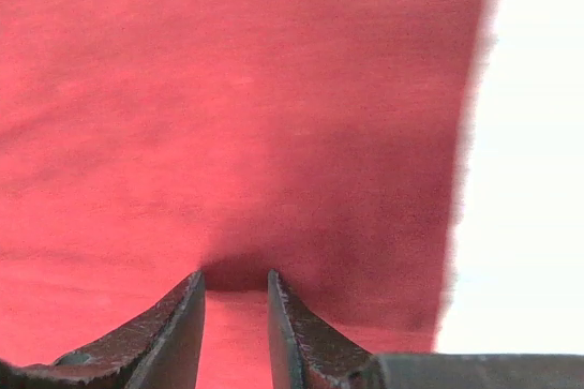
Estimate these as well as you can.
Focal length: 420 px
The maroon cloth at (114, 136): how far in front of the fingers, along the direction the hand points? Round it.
That'd be 3 cm.

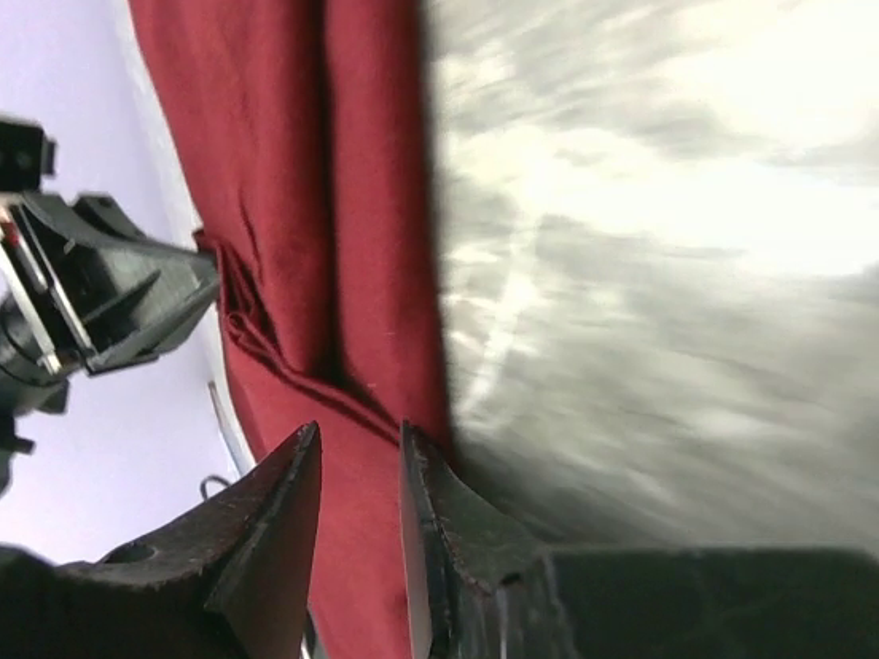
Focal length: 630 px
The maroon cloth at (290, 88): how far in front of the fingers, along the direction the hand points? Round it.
That'd be 5 cm.

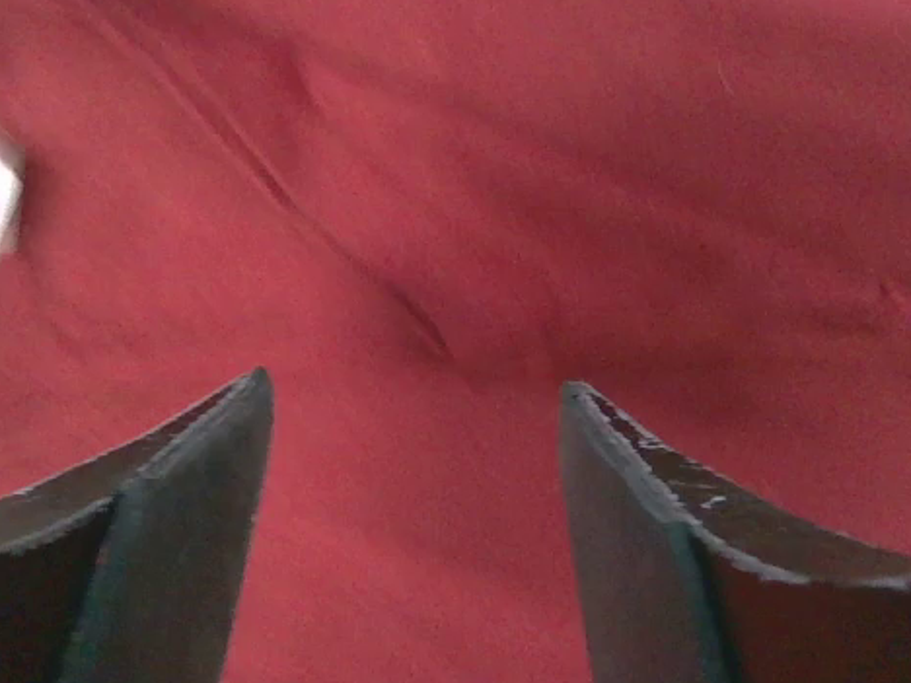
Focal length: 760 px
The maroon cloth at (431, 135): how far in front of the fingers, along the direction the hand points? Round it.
That'd be 8 cm.

